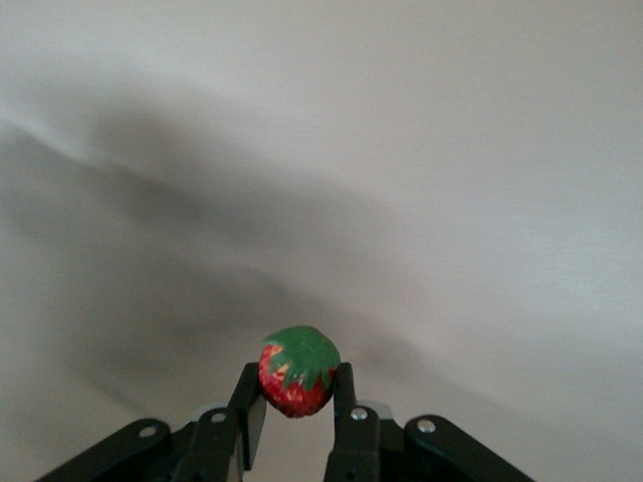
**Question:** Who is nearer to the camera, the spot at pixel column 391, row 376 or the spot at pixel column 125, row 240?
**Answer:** spot at pixel column 391, row 376

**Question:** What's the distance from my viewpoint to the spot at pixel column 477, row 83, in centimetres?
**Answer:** 21.1

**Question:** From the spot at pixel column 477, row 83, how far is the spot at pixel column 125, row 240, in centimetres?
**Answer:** 24.0

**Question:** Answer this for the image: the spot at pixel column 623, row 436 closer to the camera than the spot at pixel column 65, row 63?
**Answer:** Yes

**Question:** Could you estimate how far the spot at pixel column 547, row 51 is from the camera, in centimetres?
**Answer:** 20.3

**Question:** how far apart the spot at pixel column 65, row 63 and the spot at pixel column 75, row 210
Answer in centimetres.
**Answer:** 10.2

